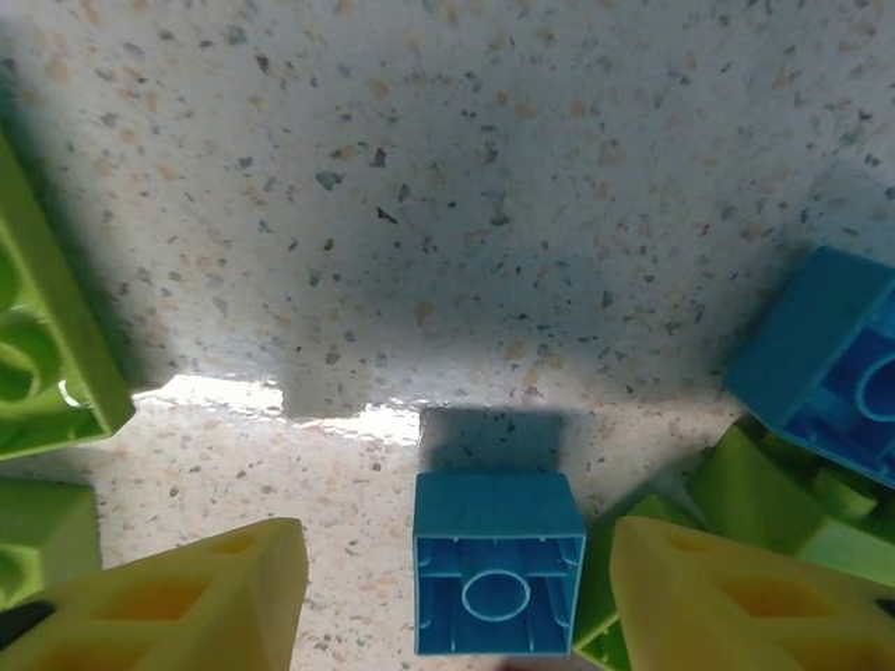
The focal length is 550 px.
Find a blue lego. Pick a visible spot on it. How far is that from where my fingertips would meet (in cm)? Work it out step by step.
Where the fingertips would meet: at (457, 544), depth: about 9.3 cm
Blue lego: at (498, 538), depth: about 11.0 cm
Forward = object depth - fingertip depth = 11.0 - 9.3 = 1.7 cm
Right of the fingertips: about 0.8 cm
Down from the fingertips: about 0.5 cm
Total distance = sqrt(forward^2 + right^2 + down^2) = sqrt(1.7^2 + 0.8^2 + 0.5^2) = 1.9 cm
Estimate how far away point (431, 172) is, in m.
0.098
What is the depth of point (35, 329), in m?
0.098
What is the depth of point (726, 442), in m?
0.118
